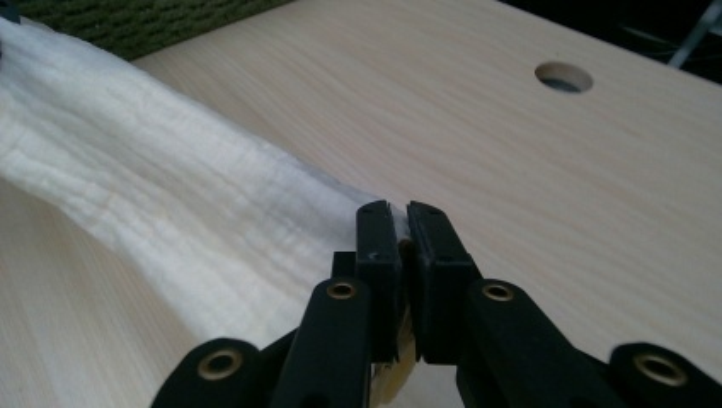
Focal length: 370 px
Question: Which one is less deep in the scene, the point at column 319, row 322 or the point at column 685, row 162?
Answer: point at column 319, row 322

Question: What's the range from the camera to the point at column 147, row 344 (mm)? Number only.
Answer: 183

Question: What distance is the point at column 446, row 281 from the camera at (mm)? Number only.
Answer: 73

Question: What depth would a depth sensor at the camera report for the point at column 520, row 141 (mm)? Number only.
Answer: 271

